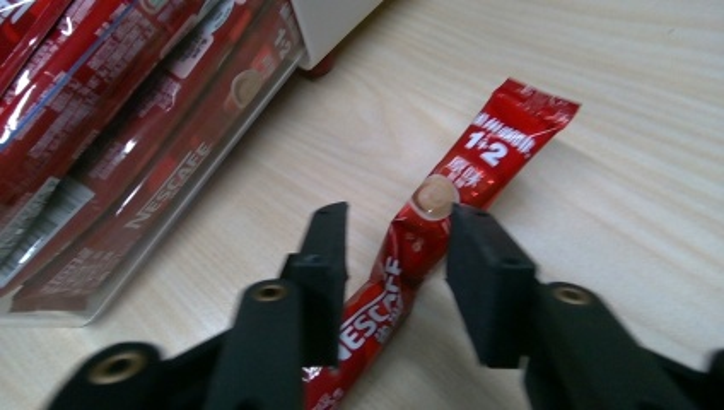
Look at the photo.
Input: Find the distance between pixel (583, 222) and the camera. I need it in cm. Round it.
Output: 13 centimeters
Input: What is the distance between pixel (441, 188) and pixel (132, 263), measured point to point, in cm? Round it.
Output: 11 centimeters
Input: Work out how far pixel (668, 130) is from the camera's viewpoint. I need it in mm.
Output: 140 millimeters
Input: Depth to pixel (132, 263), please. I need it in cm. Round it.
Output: 13 centimeters
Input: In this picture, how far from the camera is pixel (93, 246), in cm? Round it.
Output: 12 centimeters
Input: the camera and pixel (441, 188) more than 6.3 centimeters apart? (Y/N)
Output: Y
